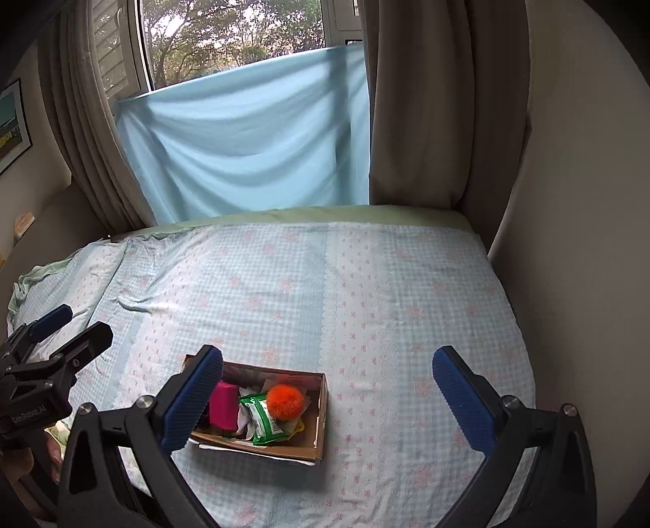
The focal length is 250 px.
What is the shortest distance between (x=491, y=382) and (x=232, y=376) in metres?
0.60

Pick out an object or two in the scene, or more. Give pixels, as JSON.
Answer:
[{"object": "window", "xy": [232, 35]}, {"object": "wall", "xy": [569, 284]}, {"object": "box", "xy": [319, 410]}]

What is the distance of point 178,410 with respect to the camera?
0.07 m

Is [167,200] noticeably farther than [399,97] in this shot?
Yes

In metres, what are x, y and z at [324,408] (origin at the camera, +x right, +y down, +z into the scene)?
(-0.002, 0.232, 0.402)

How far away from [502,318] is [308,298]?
547 mm

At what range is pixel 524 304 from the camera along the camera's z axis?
0.68m

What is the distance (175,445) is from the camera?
62 mm

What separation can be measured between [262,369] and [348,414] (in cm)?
20.3

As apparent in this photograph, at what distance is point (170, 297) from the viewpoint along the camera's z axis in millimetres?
721

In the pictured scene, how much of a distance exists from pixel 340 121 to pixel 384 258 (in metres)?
0.61

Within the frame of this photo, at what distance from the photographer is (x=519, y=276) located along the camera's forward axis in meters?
0.72

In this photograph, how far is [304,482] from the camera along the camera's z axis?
0.37 meters

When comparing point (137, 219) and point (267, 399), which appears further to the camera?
point (137, 219)

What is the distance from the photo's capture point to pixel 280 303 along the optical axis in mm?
672

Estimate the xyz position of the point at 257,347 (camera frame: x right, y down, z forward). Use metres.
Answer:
(-0.170, 0.174, 0.591)

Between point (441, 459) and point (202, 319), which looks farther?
point (202, 319)

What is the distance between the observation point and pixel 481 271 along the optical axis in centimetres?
66.2
